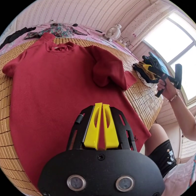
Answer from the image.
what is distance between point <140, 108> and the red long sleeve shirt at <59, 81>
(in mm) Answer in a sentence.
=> A straight line from point <140, 108> to the red long sleeve shirt at <59, 81> would be 429 millimetres long.
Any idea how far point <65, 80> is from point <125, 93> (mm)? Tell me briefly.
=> The distance separating point <65, 80> and point <125, 93> is roughly 303 millimetres.
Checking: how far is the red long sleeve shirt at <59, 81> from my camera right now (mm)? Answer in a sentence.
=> The z-distance from the camera to the red long sleeve shirt at <59, 81> is 224 millimetres.
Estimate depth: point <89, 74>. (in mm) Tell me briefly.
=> In camera coordinates, point <89, 74> has a depth of 305 millimetres.
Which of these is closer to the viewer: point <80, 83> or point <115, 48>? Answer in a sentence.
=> Measured from the camera, the closer of point <80, 83> and point <115, 48> is point <80, 83>.
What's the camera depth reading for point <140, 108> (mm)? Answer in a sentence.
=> Relative to the camera, point <140, 108> sits at a depth of 357 millimetres.
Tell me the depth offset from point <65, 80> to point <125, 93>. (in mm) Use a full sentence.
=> The distance from the camera to point <125, 93> minus the distance to point <65, 80> comes out to 124 millimetres.
